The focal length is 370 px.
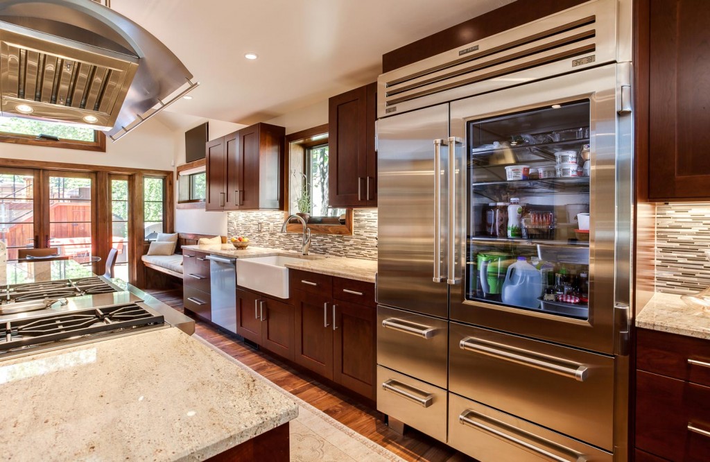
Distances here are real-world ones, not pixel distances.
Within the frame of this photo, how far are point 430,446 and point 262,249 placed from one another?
2.95m

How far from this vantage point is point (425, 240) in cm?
202

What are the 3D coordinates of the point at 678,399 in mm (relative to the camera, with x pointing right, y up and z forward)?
(1179, -613, 1346)

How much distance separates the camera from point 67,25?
118 cm

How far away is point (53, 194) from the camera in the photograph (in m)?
5.79

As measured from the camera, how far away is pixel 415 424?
82.1 inches

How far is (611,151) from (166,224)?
7133mm

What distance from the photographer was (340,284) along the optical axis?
8.51 ft

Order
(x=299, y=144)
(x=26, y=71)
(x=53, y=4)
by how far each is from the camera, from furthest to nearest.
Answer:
(x=299, y=144) > (x=26, y=71) > (x=53, y=4)

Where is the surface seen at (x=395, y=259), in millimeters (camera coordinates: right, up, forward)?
(237, -164, 2156)

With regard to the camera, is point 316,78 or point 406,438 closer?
point 406,438

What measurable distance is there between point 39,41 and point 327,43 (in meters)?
1.67

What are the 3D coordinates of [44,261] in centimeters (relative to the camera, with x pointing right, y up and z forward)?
(-276, -27, 327)

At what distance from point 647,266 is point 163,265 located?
19.3 ft

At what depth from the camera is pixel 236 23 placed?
221 cm

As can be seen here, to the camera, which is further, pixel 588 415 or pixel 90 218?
pixel 90 218

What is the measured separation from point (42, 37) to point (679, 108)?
2.33 m

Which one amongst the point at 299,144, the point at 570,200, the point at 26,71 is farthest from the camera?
the point at 299,144

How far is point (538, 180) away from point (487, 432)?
123cm

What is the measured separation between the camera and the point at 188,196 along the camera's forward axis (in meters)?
6.54

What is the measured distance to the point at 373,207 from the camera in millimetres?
2848

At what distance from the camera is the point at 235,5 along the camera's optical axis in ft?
6.66

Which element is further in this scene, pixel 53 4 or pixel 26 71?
pixel 26 71
